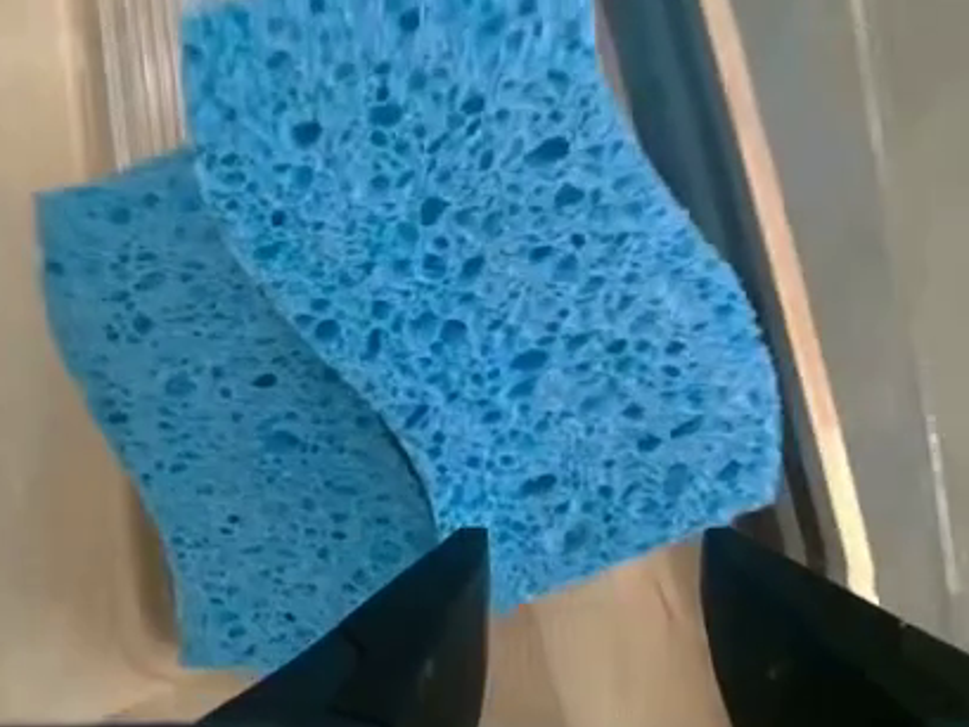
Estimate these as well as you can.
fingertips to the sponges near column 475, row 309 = 4.2 cm
